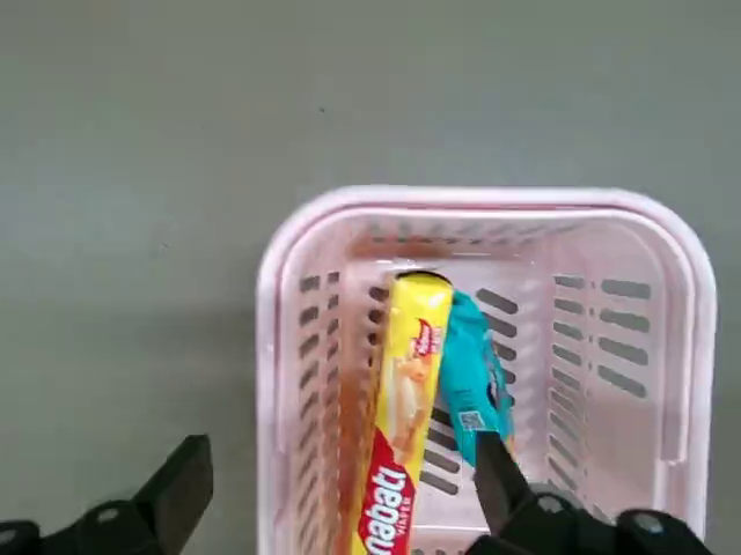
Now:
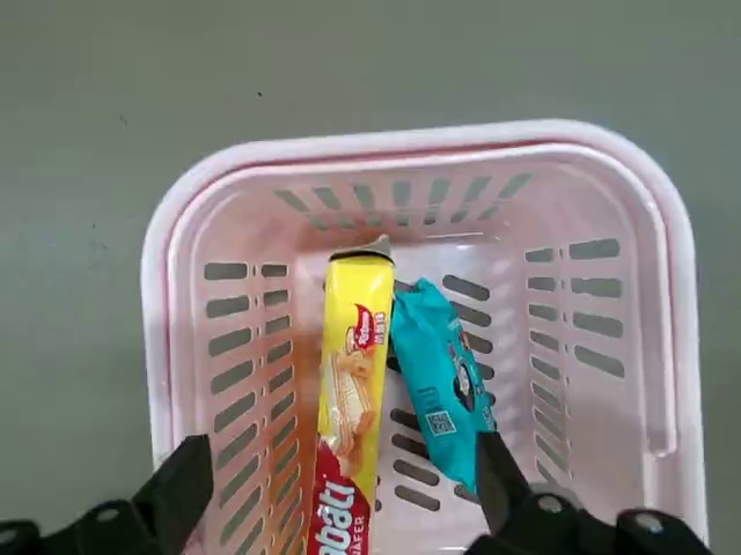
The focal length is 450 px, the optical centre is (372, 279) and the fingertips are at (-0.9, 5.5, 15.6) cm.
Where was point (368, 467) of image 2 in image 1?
[417, 456]
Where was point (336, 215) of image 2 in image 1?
[399, 236]
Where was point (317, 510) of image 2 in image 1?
[370, 490]
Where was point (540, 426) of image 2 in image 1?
[555, 427]
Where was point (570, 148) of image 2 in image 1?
[622, 214]
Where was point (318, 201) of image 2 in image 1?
[394, 229]
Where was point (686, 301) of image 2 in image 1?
[705, 345]
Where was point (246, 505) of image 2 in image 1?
[309, 485]
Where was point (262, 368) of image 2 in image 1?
[323, 368]
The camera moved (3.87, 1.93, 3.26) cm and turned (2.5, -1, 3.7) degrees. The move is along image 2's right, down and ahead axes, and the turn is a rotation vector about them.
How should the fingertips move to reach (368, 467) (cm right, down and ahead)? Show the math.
Same point in image 1: (417, 456)
Lens distortion: small
Without the rotation = (417, 456) rotated by (-2.5, 1, -3.7) degrees = (438, 476)
Shift in x = 438 − 368 = 70 px
Pixels from centre = 438 − 372 = 66 px
Depth = (focal length × move right − pixels from centre × move ahead) ÷ shift = (450 × 3.87 − 66 × 3.26) ÷ 70 = (1741.5 − 215.16) ÷ 70 = 1526.34 ÷ 70 = 21.8 cm
Right of the camera = (x − centre x) × depth ÷ focal length = (368 − 372) × 21.8 ÷ 450 = -0.2 cm
Down from the camera = (y − centre y) × depth ÷ focal length = (467 − 279) × 21.8 ÷ 450 = 9.1 cm
Offset = (right, down, depth) − fingertips = (-0.2, 9.1, 21.8) − (-0.9, 5.5, 15.6) = (0.7, 3.6, 6.2) cm
Would closing now pinch that exact spot? no
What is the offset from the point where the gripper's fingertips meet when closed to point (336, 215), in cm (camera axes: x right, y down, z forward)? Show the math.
Same point in image 1: (399, 236)
Lens distortion: small
Without the rotation = (399, 236) rotated by (-2.5, 1, -3.7) degrees = (405, 254)
Shift in x = 405 − 336 = 69 px
Pixels from centre = 405 − 372 = 33 px
Depth = (focal length × move right − pixels from centre × move ahead) ÷ shift = (450 × 3.87 − 33 × 3.26) ÷ 69 = (1741.5 − 107.58) ÷ 69 = 1633.92 ÷ 69 = 23.7 cm
Right of the camera = (x − centre x) × depth ÷ focal length = (336 − 372) × 23.7 ÷ 450 = -1.9 cm
Down from the camera = (y − centre y) × depth ÷ focal length = (215 − 279) × 23.7 ÷ 450 = -3.4 cm
Offset = (right, down, depth) − fingertips = (-1.9, -3.4, 23.7) − (-0.9, 5.5, 15.6) = (-1.0, -8.9, 8.1) cm
Would closing now pinch that exact spot? no
